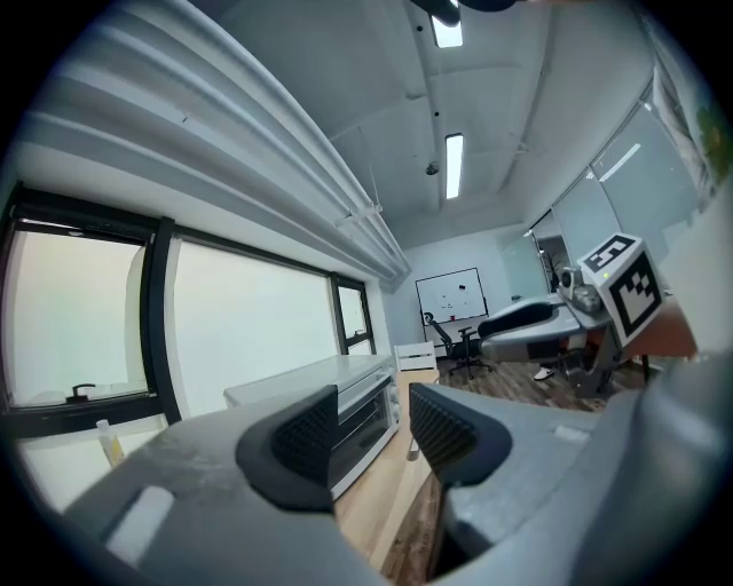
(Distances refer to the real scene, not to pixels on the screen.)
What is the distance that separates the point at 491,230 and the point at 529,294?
4.538ft

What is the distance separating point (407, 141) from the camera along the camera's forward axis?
1.666m

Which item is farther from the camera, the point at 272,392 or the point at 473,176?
the point at 473,176

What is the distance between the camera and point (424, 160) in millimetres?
1988

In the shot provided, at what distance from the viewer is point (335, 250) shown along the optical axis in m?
1.658

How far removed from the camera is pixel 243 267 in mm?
1066

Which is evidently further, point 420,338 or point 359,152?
point 420,338

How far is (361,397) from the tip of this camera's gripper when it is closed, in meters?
0.265

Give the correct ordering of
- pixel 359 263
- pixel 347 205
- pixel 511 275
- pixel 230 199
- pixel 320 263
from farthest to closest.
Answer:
pixel 511 275, pixel 359 263, pixel 320 263, pixel 347 205, pixel 230 199

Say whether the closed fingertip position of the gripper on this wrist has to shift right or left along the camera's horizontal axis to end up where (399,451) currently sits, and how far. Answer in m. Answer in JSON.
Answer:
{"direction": "right", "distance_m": 0.079}

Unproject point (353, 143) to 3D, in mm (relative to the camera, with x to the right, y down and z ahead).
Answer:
(-185, -1852, 1633)

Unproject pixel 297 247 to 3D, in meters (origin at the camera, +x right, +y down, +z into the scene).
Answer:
(-0.560, -0.404, 1.261)

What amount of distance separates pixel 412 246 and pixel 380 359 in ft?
10.357

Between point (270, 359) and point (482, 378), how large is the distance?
2540mm

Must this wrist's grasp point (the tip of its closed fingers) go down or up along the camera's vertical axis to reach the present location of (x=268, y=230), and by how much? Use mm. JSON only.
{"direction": "up", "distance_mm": 486}

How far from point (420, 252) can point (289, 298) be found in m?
2.627

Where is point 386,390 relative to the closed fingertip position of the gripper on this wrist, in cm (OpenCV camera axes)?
(4.3, 21.5, 36.1)

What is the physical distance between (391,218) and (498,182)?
2.245m

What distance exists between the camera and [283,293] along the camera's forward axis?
4.561 ft

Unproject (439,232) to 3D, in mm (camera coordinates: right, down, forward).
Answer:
(1373, -1304, 3118)

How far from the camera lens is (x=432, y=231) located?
10.395ft

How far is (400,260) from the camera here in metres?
2.696

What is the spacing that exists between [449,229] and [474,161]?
130.1 cm

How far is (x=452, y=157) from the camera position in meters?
1.514

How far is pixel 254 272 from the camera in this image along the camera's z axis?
1.152 metres

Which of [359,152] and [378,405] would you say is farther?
[359,152]

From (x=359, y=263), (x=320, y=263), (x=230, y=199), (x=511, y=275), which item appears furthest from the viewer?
(x=511, y=275)
